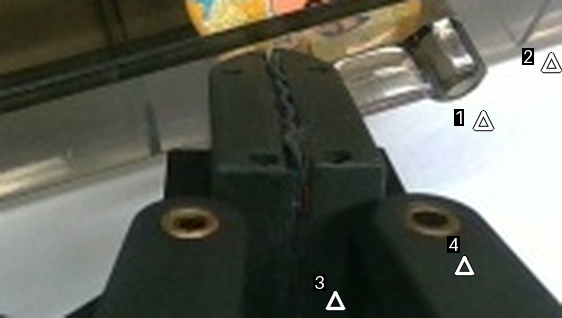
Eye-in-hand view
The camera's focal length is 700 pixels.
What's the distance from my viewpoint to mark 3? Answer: 3.2 inches
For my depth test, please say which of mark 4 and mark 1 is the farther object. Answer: Mark 1
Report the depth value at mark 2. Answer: 7.1 inches
